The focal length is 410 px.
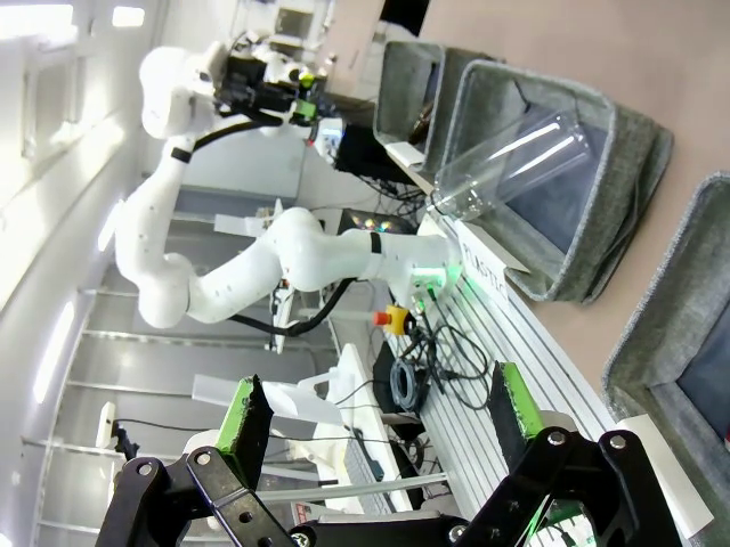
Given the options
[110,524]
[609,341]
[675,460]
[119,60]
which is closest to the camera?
[110,524]

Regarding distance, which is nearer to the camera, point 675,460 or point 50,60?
point 675,460

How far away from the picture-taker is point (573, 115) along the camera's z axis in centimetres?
45.1

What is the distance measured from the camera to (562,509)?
503 millimetres

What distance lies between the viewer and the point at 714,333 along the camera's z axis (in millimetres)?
277

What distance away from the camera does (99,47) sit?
8.591 feet

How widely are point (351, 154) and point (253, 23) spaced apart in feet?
12.93

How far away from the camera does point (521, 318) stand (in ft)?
2.42

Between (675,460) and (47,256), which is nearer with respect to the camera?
(675,460)

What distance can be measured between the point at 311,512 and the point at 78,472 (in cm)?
244.4

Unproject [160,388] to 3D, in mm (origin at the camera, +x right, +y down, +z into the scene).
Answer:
(-1734, 896, 3161)

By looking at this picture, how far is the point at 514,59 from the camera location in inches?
22.44

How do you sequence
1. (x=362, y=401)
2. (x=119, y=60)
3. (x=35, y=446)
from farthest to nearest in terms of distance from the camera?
(x=119, y=60) → (x=35, y=446) → (x=362, y=401)

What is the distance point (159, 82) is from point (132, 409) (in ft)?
10.12

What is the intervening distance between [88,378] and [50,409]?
1.637 feet

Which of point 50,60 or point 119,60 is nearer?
point 50,60

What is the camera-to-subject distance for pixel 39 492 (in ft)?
6.68

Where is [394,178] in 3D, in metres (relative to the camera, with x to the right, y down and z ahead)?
(0.140, -0.500, 1.953)

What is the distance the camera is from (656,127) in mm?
335

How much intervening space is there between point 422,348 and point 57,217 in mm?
3001

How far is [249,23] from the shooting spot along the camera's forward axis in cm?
440.2

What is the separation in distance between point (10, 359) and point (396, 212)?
2.89m

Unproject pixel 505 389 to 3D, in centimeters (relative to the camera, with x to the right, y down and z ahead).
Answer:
(4.5, 3.4, 12.5)
